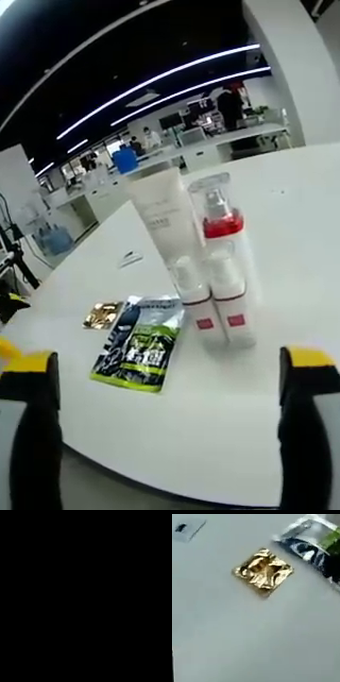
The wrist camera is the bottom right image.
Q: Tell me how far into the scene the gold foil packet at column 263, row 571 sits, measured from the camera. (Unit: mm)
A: 229 mm
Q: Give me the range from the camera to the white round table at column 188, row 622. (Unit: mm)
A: 201 mm
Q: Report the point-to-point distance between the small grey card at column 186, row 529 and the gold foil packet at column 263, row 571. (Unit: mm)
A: 186 mm
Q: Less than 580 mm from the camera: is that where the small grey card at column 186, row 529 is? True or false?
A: true
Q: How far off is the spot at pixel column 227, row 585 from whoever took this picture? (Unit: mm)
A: 222 mm
